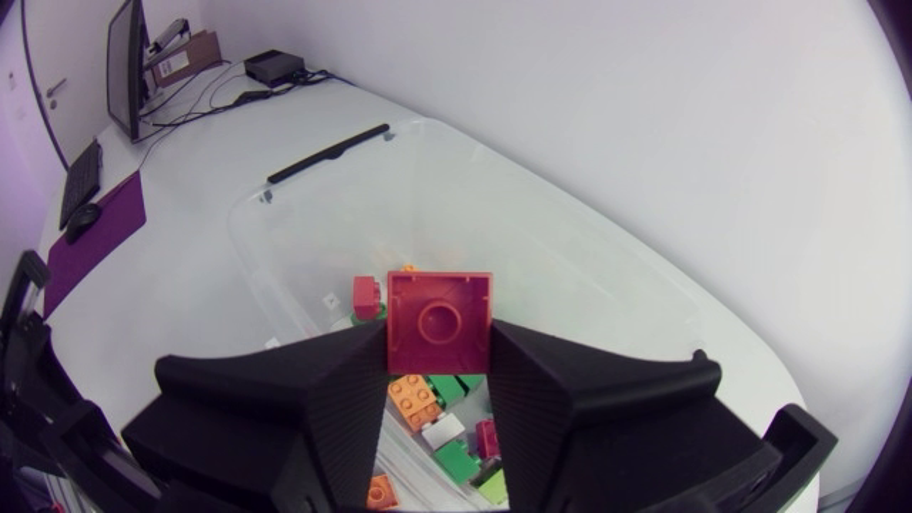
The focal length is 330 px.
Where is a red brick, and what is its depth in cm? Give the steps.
Position in the image: (438, 321)
Endpoints: (438, 271), (438, 374)
Size in pixels = 374 − 271 = 103 px
Physical size ≈ 3.3 cm
Distance from the camera = focal length × physical size ÷ size in pixels = 330 × 3.3 ÷ 103 = 10.6 cm
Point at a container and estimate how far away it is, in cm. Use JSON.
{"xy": [572, 250], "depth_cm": 21.9}
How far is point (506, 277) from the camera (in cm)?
28.1
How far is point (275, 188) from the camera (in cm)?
20.1
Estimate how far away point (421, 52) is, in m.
0.55
